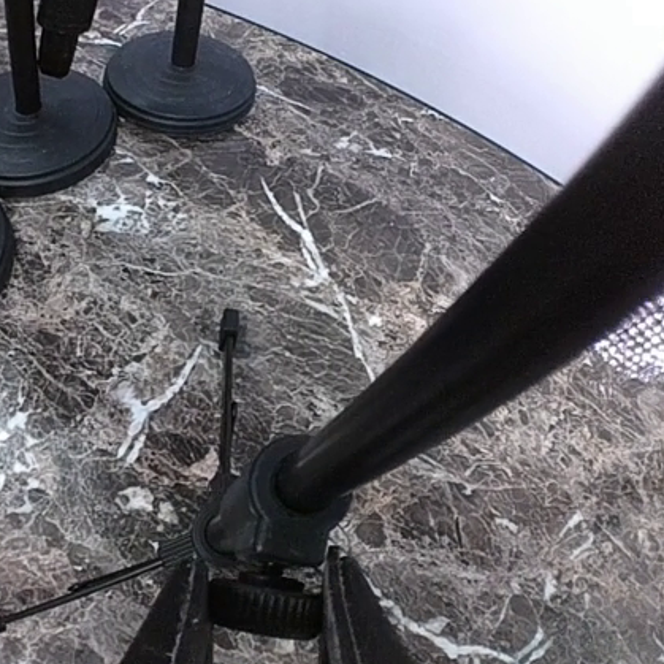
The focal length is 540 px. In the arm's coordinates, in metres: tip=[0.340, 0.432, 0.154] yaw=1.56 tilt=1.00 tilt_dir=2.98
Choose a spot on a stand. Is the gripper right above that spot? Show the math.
Stand: at (184, 83)
Going straight down, the gripper lands at: (264, 580)
Error right in the picture ≈ -0.027 m
Error up in the picture ≈ 0.301 m
Picture right, in the arm's axes = (cos(yaw), sin(yaw)) = (cos(1.56), sin(1.56)) = (0.011, 1.000)
Picture up, in the arm's axes = (-sin(yaw), cos(yaw)) = (-1.000, 0.011)
Move = error right · picture right + error up · picture up = -0.027 · (0.011, 1.000) + 0.301 · (-1.000, 0.011) = (-0.301, -0.024) m
New position = tip + move = (0.340, 0.432) + (-0.301, -0.024) = (0.039, 0.408) m
Length of the move = √((-0.301)² + (-0.024)²) = 0.302 m
Lined up (within 0.02 m)? 0.302 ≥ 0.02, so no
